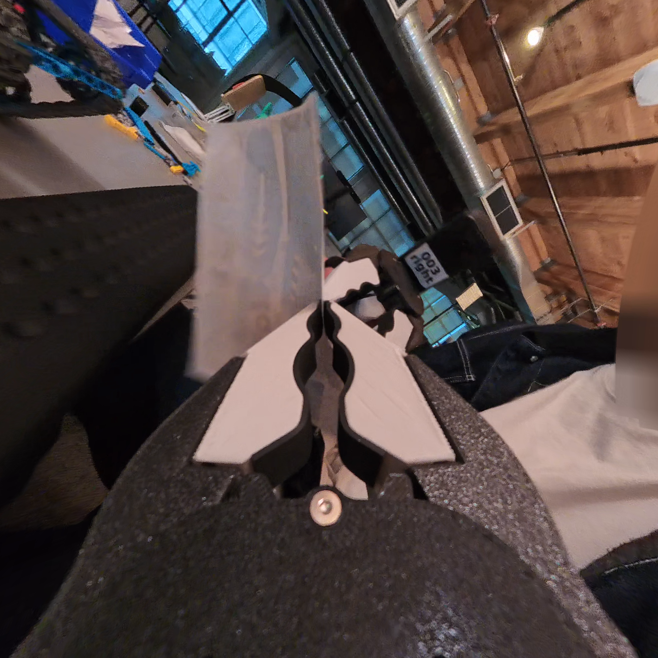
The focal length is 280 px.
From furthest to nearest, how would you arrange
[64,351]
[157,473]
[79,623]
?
[64,351] → [157,473] → [79,623]

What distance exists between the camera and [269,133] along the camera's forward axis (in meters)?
0.121

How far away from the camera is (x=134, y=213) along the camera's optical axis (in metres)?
0.262

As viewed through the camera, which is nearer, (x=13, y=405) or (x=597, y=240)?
(x=13, y=405)

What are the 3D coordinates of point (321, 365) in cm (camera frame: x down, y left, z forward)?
(1.9, 0.4, 14.7)

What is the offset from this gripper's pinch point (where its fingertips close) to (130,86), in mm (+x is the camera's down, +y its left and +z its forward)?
(-506, 426, 439)

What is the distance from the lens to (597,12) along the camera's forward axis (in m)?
2.128

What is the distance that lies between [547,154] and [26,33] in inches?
182.94

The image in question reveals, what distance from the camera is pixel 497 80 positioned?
3.246 metres

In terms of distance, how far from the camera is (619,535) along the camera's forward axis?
203 millimetres

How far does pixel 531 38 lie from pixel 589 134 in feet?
3.559

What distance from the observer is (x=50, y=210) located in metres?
0.184

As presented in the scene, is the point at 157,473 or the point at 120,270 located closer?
the point at 157,473

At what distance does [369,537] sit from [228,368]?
0.062m

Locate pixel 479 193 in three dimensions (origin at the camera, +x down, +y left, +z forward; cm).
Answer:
(-172.1, -191.2, 349.7)

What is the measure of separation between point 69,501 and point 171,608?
0.227 meters

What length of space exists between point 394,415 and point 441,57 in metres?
4.918

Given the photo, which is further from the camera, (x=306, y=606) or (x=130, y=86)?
(x=130, y=86)

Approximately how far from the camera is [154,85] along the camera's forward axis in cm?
86.4

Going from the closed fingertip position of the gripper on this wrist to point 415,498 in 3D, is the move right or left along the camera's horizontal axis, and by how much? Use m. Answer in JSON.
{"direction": "right", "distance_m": 0.019}

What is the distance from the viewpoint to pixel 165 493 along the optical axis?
0.057 m

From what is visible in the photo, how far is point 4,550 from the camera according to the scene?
136 mm

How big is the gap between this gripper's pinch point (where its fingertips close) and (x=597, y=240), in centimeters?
494.8

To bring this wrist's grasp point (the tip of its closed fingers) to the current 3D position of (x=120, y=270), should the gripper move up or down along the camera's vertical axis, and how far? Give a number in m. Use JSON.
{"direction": "up", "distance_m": 0.026}

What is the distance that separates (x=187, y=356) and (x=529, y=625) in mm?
367

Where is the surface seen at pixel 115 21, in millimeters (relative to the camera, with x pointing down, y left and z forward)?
(-552, 383, 495)

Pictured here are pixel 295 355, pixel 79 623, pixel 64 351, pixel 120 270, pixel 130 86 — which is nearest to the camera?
pixel 79 623
